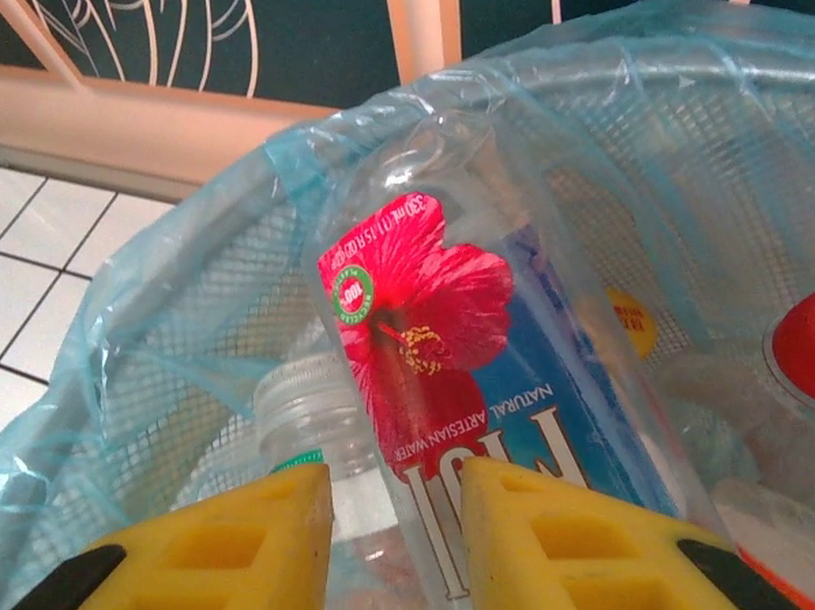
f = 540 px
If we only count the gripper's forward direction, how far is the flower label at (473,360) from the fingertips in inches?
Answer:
about 0.6 inches
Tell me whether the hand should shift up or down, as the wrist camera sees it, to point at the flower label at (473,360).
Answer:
up
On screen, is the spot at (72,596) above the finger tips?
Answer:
no
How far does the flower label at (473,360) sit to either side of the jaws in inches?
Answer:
right: 0.6 inches
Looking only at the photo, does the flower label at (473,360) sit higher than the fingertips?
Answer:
yes
